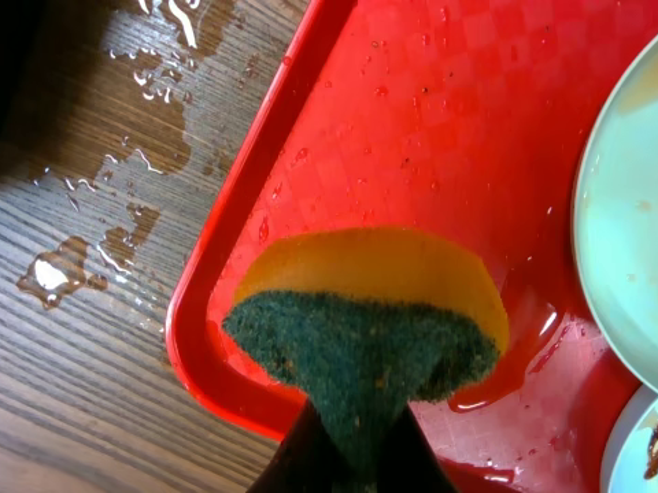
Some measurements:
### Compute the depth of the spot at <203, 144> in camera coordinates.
7.5 in

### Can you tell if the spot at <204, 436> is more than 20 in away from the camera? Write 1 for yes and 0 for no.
0

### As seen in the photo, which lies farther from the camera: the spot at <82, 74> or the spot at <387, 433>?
the spot at <82, 74>

